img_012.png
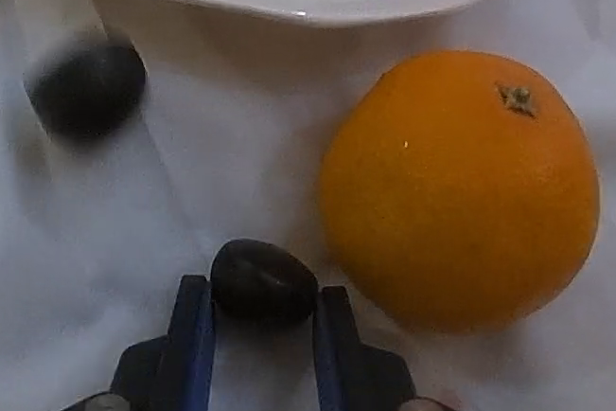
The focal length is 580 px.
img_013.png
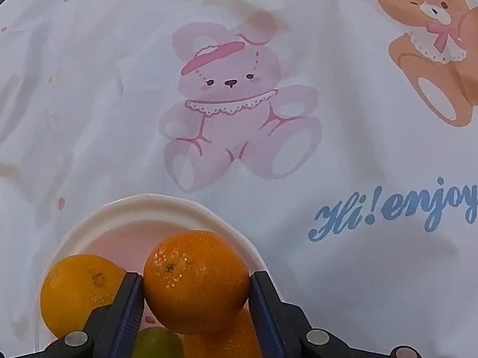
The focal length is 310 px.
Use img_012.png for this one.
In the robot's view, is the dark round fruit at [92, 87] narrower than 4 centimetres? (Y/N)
Y
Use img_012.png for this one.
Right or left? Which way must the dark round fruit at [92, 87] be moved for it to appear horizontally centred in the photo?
right
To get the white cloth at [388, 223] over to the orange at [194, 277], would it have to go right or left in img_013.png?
left
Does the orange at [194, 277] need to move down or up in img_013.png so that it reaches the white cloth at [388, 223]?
up
